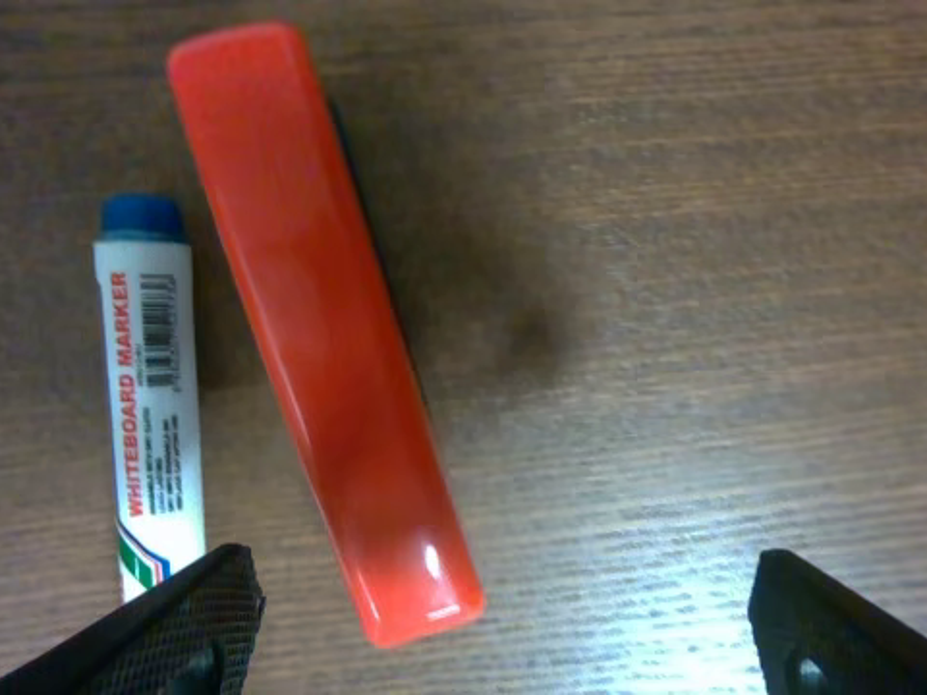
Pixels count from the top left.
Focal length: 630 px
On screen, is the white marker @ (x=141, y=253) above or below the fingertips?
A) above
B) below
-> A
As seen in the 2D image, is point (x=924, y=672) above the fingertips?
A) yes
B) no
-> B
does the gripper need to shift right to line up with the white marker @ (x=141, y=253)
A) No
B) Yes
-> A
